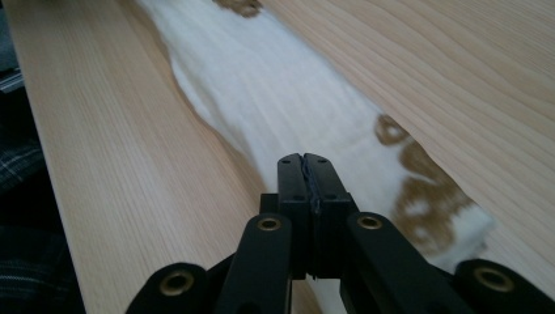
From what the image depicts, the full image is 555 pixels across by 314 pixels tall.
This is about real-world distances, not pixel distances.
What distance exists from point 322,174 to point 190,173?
8.6 cm

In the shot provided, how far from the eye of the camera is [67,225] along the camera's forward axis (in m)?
0.145

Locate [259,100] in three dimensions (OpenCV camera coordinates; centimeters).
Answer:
(-1.0, -3.3, 16.5)

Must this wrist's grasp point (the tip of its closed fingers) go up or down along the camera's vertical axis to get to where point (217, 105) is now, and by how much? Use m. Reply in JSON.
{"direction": "up", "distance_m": 0.039}

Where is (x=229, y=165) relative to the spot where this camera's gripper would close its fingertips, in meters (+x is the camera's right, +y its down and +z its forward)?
(-0.034, -0.004, 0.038)

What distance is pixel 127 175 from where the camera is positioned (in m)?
0.154

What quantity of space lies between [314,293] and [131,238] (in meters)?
0.093

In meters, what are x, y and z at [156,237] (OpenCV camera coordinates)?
(-0.058, 0.038, 0.136)

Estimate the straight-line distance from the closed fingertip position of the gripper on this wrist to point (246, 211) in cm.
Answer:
3.9

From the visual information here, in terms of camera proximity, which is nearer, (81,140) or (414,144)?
(414,144)

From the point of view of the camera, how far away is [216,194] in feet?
0.472

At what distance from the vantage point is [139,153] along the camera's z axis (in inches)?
6.31

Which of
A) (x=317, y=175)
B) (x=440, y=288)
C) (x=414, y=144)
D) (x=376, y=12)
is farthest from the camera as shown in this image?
(x=376, y=12)

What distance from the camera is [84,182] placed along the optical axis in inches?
6.12

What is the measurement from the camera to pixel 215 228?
0.445ft

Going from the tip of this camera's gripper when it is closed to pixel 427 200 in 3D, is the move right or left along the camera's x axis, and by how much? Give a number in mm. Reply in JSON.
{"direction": "right", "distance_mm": 52}

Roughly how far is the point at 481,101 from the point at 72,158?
23.2cm

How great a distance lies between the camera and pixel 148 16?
0.217 m

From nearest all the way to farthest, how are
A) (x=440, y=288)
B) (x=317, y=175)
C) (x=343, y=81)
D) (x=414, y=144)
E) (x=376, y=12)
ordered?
1. (x=440, y=288)
2. (x=317, y=175)
3. (x=414, y=144)
4. (x=343, y=81)
5. (x=376, y=12)

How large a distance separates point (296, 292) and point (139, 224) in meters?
0.085

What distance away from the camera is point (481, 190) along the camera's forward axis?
0.433 feet

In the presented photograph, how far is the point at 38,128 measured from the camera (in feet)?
0.579

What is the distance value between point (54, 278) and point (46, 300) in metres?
0.015

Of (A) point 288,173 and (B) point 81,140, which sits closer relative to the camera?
(A) point 288,173

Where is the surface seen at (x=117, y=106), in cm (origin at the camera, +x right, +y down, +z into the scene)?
(-10.0, -3.2, 17.8)

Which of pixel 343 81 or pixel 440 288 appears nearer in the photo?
pixel 440 288

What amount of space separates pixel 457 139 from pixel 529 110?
0.143 ft
